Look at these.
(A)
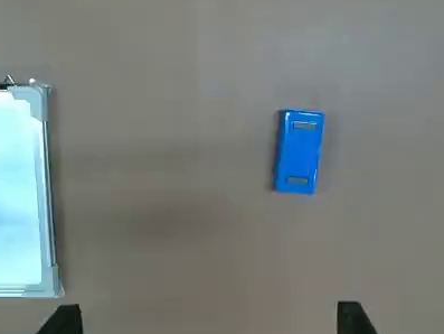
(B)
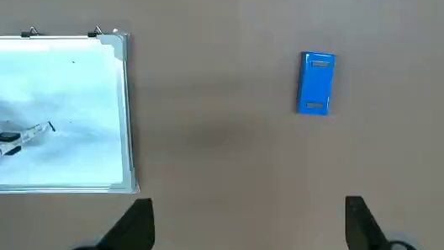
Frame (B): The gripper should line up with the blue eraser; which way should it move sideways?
right
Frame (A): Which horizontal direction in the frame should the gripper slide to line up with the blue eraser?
right
